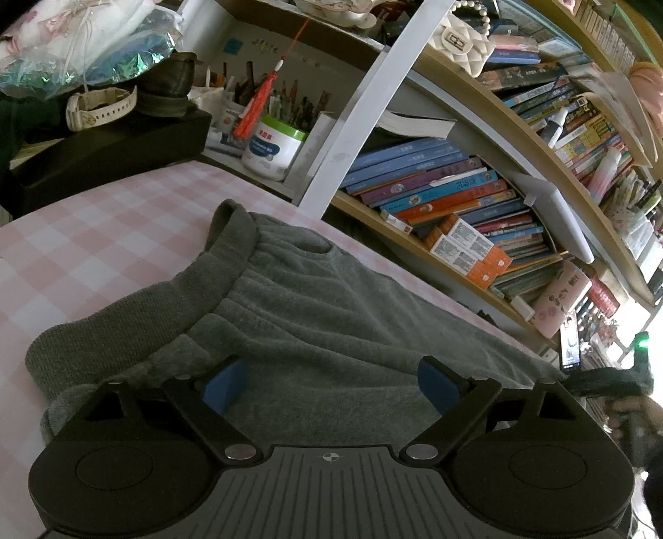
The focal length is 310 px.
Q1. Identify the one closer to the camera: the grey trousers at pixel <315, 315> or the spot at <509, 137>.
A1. grey trousers at pixel <315, 315>

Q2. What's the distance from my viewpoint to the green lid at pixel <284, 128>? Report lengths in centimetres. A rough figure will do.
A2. 46

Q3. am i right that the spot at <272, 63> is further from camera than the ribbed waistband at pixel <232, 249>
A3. yes

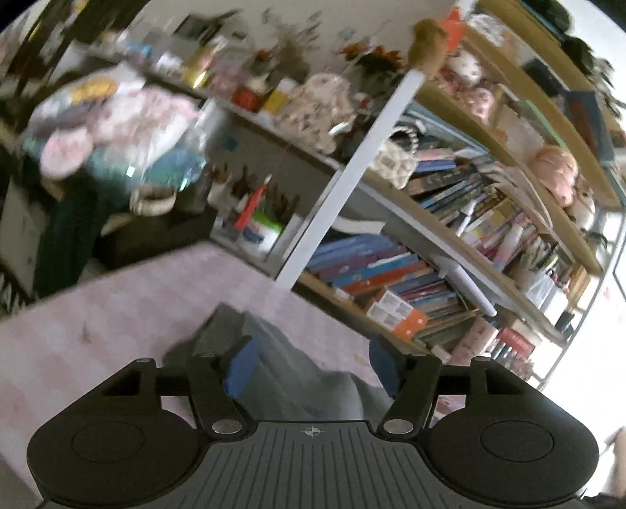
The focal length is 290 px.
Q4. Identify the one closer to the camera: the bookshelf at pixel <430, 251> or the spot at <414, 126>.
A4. spot at <414, 126>

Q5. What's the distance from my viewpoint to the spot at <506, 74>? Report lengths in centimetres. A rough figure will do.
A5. 57

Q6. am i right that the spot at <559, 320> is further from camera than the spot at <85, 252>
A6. yes

